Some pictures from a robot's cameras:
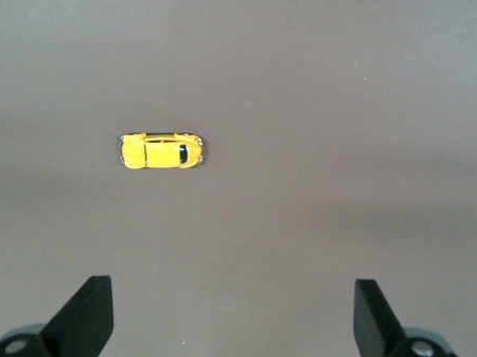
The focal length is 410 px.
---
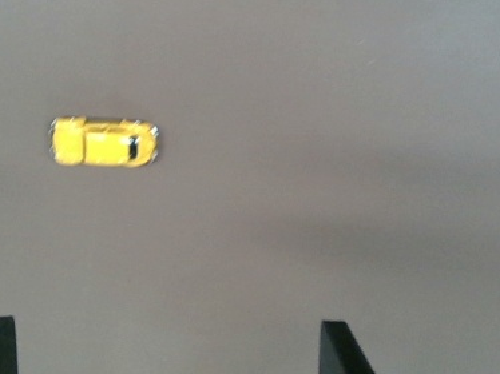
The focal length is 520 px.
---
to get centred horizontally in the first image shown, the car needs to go right.
